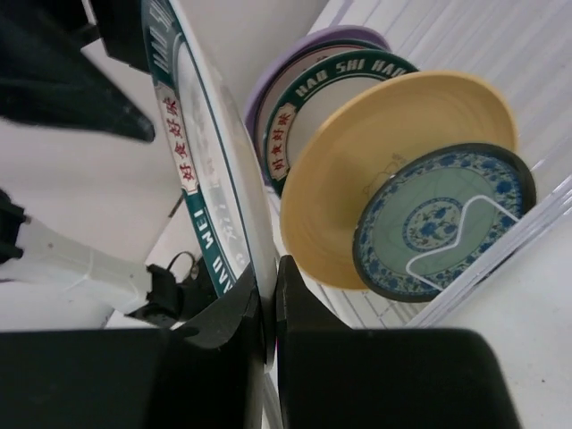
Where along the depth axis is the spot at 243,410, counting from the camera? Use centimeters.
6.5 cm
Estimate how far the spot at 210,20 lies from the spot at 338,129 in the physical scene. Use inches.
20.5 in
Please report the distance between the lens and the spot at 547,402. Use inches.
10.4 in
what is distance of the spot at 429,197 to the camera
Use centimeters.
26.3 cm
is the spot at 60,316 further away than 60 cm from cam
Yes
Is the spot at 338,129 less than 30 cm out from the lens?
Yes
